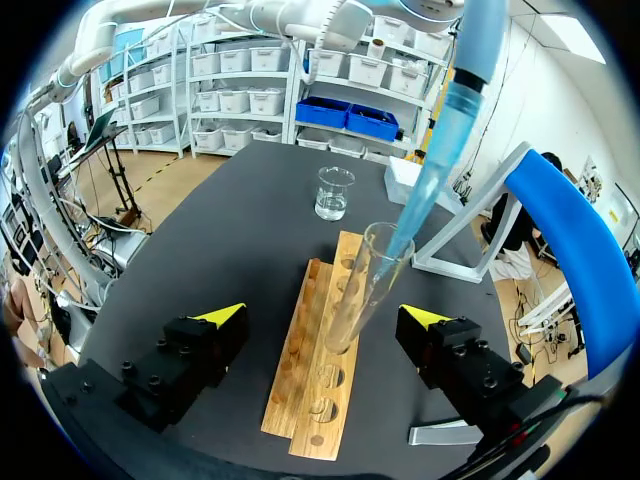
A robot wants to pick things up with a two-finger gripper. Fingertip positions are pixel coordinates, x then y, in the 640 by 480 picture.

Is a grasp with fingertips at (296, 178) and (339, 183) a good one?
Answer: No

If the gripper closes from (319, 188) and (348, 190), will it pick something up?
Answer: No

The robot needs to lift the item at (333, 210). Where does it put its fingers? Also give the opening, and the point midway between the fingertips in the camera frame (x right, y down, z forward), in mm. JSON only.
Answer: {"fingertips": [[311, 184], [356, 194]], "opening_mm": 84, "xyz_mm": [18, -80, 379]}

